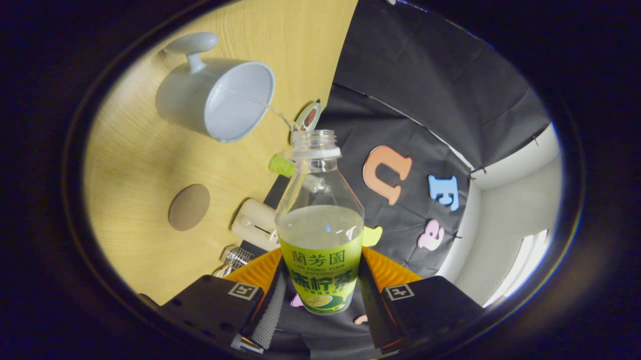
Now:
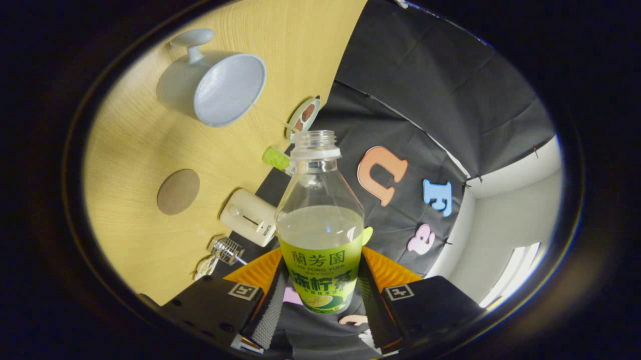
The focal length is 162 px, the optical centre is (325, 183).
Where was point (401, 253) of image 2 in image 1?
[412, 250]
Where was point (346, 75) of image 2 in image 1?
[343, 76]
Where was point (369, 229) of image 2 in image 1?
[379, 228]
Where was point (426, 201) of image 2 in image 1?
[433, 196]
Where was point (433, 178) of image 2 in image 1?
[438, 173]
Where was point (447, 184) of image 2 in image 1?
[452, 178]
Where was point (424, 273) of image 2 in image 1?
[436, 269]
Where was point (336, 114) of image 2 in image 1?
[337, 116]
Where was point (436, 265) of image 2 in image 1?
[447, 260]
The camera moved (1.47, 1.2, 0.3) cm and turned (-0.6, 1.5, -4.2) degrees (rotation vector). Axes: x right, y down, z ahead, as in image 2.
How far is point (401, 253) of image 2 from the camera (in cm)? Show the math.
Match in image 1: (412, 250)
Lens distortion: too large to triangulate
Depth by eye ~ 84.2 cm
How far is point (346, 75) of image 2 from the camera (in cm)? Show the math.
Match in image 1: (343, 76)
Lens distortion: too large to triangulate
Depth by eye ~ 73.0 cm
